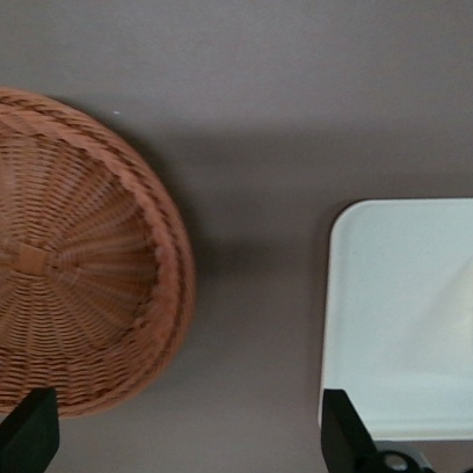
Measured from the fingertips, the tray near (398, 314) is 0.326 m away.
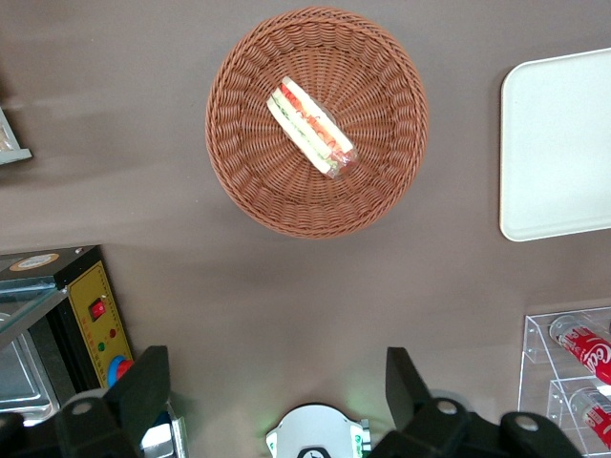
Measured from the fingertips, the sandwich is 0.329 m away.
